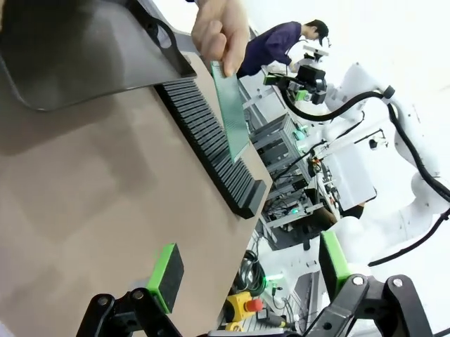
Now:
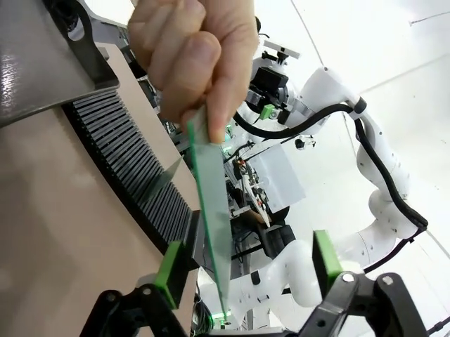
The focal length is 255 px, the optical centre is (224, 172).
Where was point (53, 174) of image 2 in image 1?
[154, 133]
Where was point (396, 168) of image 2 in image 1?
[428, 148]
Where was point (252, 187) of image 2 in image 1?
[325, 185]
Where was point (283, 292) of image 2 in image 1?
hidden
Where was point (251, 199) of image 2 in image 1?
[324, 197]
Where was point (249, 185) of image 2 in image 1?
[322, 183]
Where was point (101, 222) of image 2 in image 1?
[184, 169]
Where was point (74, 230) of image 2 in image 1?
[165, 168]
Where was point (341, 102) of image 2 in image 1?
[373, 90]
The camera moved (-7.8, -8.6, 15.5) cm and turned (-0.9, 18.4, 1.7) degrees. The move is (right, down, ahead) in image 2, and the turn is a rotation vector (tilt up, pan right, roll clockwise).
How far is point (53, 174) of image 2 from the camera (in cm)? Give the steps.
Same point in image 1: (154, 133)
Lens distortion: too large to triangulate
Depth by eye ≈ 29.1 cm
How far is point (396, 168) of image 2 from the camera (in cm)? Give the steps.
Same point in image 1: (428, 148)
Lens distortion: too large to triangulate
Depth by eye ≈ 56.1 cm
